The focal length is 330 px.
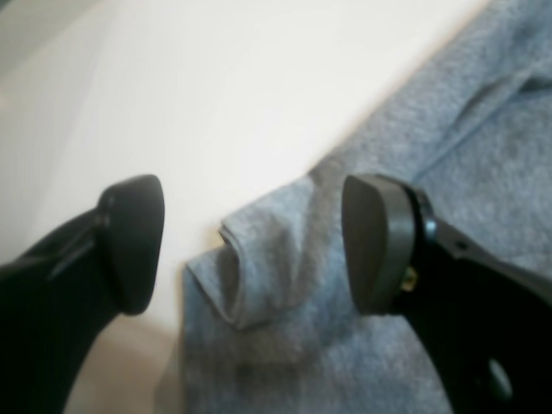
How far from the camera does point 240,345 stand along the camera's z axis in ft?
0.69

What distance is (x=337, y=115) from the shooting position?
218 mm

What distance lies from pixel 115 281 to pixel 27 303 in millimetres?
22

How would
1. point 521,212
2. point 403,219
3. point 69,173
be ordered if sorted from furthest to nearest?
point 69,173, point 521,212, point 403,219

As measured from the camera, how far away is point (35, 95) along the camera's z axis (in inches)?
11.52

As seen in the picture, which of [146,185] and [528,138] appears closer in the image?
[146,185]

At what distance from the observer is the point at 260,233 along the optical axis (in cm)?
21.9

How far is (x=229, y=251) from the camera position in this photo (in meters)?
0.22

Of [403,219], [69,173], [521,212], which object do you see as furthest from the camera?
[69,173]

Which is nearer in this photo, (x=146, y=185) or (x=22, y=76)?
(x=146, y=185)

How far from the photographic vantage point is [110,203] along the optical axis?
3.08 inches

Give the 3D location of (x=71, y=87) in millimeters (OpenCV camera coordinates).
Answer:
(-180, -105, 282)

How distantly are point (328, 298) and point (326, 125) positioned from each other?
0.361 ft

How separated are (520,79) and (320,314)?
173 millimetres

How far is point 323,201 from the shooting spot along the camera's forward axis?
0.686ft

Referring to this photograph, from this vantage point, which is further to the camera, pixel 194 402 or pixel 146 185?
pixel 194 402

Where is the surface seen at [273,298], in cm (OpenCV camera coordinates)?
(-0.2, 5.8, 21.0)

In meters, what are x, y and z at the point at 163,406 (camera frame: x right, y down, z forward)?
(-0.079, 0.140, 0.223)

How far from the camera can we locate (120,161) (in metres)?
0.26

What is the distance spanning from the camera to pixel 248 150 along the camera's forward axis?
23.1cm

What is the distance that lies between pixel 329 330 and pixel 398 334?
3.8cm

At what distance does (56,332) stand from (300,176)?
171mm

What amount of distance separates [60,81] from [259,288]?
0.26m
